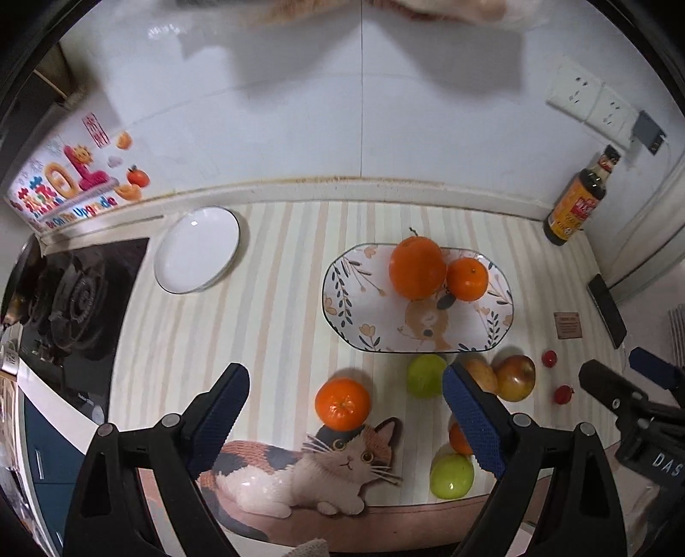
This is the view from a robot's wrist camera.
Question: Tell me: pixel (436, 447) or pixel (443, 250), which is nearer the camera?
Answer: Pixel (436, 447).

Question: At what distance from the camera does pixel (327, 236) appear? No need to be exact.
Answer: 417 millimeters.

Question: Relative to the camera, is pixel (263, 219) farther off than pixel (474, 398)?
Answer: Yep.

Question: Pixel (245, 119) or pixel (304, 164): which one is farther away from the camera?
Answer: Pixel (304, 164).

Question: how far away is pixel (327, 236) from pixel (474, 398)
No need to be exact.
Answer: 366 millimeters.

